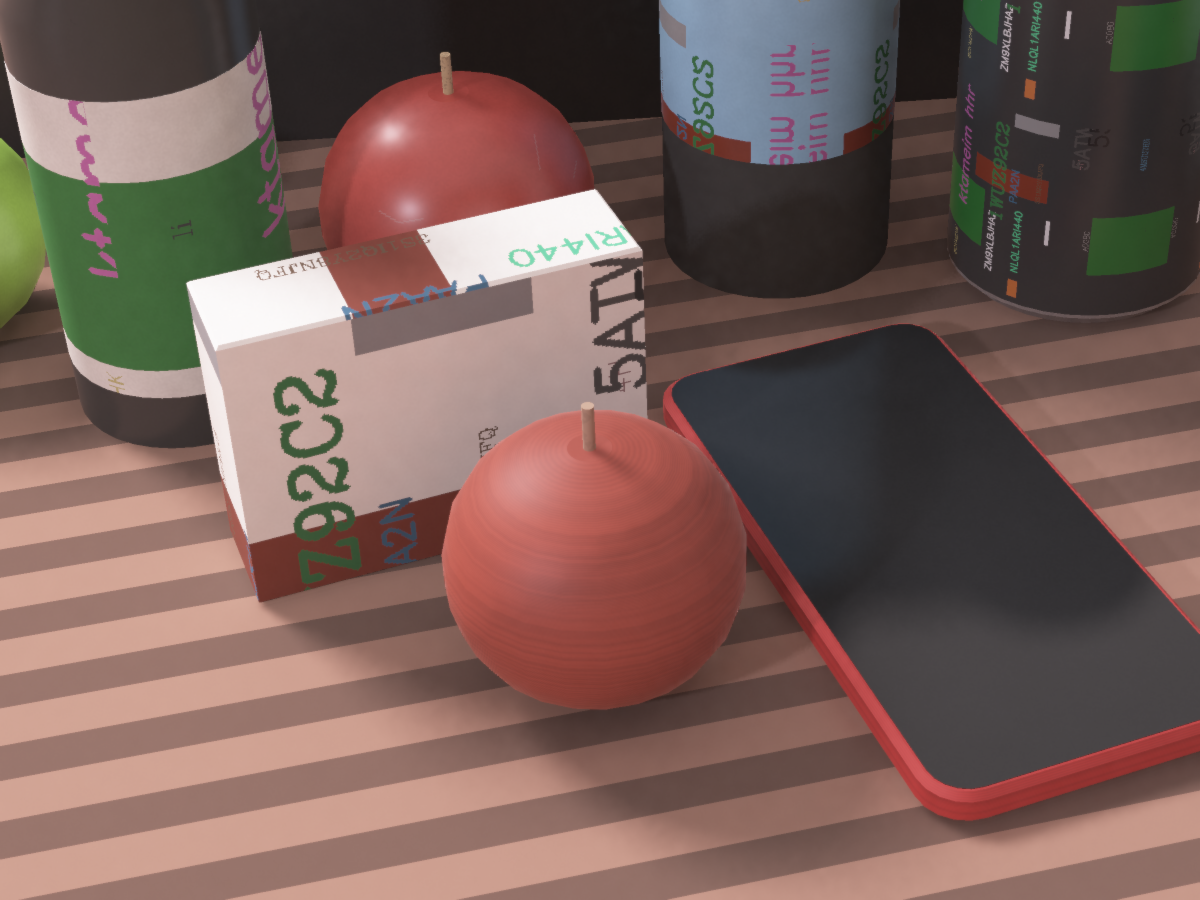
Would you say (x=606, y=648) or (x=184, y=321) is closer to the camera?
(x=606, y=648)

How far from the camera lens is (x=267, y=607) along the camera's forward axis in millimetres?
485

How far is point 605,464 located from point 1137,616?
119 mm

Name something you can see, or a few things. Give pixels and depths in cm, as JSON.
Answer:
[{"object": "box", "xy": [406, 377], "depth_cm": 46.5}]

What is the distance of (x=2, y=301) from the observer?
550 mm

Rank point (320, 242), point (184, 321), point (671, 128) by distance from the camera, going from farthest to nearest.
point (320, 242)
point (671, 128)
point (184, 321)

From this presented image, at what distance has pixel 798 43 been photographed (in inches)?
20.87

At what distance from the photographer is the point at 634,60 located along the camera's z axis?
641mm

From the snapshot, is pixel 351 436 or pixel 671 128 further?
pixel 671 128

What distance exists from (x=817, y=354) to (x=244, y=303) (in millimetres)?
151

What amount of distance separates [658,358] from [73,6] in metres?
0.169

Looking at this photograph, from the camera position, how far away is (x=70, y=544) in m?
0.505

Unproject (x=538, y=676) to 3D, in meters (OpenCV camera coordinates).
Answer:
(-0.012, 0.044, 0.432)

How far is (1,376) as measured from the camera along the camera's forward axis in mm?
559

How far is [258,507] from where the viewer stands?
0.471m

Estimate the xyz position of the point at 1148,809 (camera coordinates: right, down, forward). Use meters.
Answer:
(0.106, 0.070, 0.429)

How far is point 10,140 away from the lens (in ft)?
2.113

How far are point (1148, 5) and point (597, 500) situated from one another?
7.28 inches
